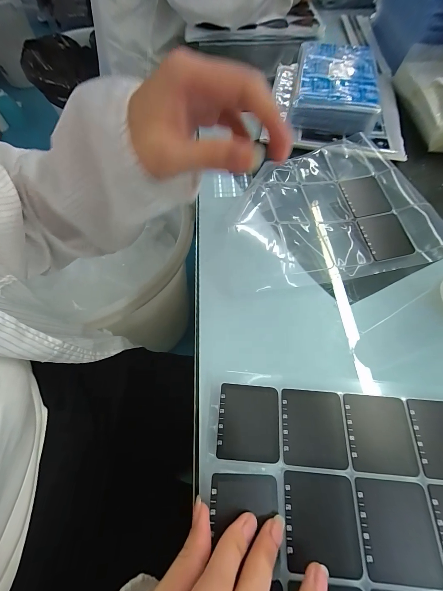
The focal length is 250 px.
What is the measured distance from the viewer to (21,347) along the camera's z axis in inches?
8.76

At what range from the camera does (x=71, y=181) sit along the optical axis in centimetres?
20.4

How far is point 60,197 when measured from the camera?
0.723 ft

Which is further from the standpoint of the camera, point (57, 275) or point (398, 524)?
point (57, 275)

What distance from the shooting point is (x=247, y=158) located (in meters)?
0.159

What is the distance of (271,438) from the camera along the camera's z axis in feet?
0.661

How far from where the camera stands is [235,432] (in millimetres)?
202

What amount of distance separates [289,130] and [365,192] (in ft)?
0.482

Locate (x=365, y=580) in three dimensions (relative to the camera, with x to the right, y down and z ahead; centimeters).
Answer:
(9.4, 18.6, 16.3)

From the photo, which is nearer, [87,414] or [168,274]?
[87,414]

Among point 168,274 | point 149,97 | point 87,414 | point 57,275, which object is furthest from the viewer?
point 57,275

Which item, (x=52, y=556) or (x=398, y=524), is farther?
(x=52, y=556)

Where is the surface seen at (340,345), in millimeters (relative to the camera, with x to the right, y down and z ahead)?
(114, 48, 237)

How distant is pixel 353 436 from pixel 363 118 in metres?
0.397

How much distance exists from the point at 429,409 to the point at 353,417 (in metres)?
0.066

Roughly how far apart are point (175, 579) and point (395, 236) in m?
0.358

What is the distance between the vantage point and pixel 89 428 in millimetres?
329

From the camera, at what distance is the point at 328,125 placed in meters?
0.363

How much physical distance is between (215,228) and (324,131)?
0.878 ft

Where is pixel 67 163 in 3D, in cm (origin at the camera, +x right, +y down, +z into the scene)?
(-12.4, -10.6, 19.9)

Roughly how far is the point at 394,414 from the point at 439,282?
0.157 m

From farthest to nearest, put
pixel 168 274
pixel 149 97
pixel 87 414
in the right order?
1. pixel 168 274
2. pixel 87 414
3. pixel 149 97

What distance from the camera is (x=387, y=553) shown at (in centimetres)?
16.8
